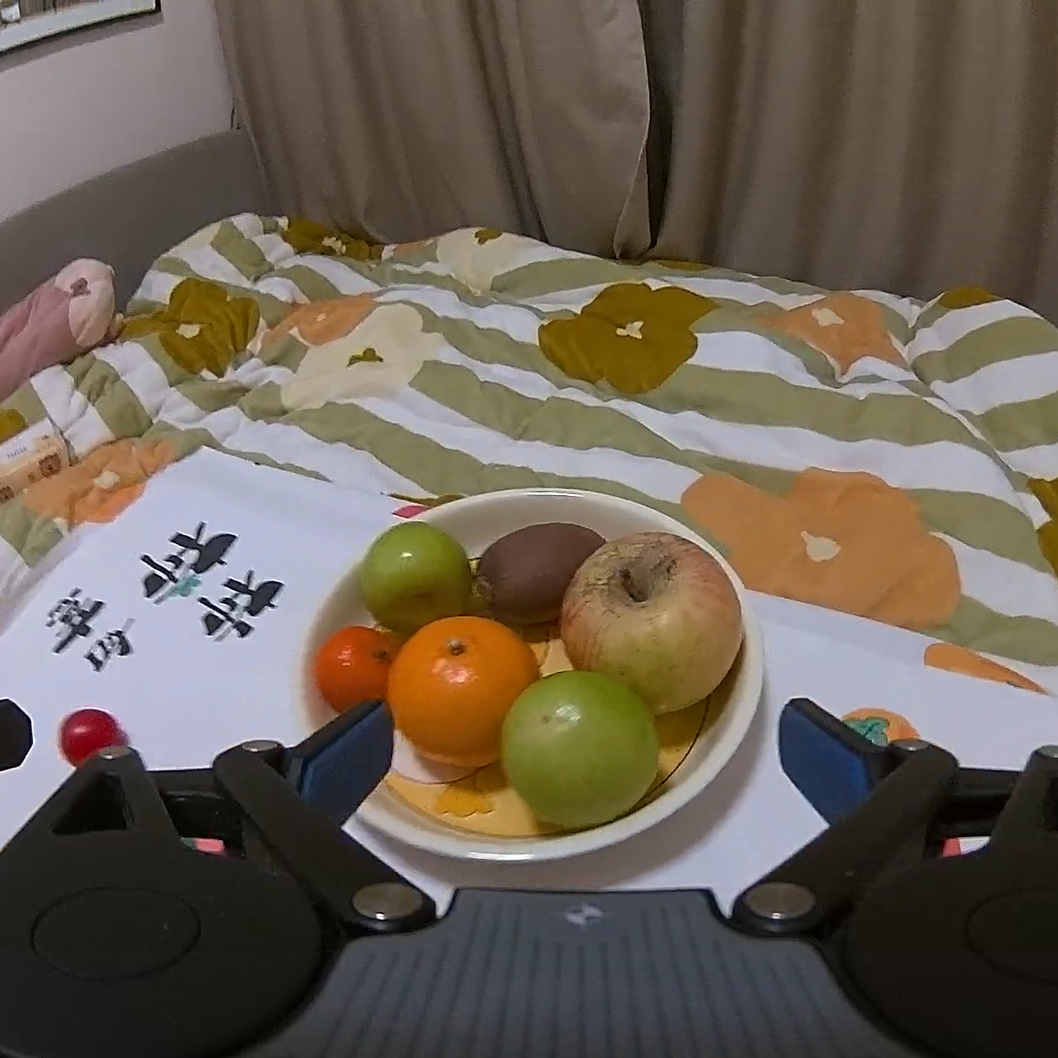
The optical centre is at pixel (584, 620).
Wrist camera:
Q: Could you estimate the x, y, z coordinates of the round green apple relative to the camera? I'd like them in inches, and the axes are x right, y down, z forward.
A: [0.0, 2.4, 8.1]
